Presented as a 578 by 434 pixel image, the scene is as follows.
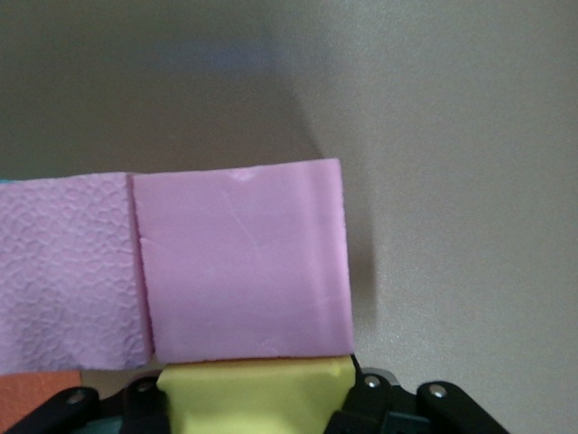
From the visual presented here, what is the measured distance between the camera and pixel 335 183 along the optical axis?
4.03 inches

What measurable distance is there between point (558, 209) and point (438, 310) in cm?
7.1

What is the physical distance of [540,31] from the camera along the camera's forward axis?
151 millimetres

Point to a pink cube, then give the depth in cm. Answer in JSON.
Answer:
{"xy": [245, 262], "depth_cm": 10.5}

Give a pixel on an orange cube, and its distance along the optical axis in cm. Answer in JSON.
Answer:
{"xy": [32, 393], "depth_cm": 14.8}

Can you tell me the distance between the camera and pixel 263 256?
0.10m

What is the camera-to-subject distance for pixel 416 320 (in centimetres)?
16.5

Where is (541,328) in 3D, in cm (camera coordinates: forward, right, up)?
(16.3, 11.8, -5.2)

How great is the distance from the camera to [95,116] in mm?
164

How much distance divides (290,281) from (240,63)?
0.351ft

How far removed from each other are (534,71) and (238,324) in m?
0.16

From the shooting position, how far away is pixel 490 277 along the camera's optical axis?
0.16m

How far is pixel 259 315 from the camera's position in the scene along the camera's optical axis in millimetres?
106

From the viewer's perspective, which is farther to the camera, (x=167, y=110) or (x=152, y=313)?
(x=167, y=110)

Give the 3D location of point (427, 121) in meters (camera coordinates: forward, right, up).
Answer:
(0.157, 0.062, 0.044)

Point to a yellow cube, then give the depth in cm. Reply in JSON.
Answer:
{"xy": [257, 393], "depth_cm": 10.4}

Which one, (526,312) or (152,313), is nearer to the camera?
(152,313)

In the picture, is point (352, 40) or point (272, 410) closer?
point (272, 410)

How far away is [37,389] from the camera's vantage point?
0.15 m

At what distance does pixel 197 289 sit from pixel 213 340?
1.7 centimetres
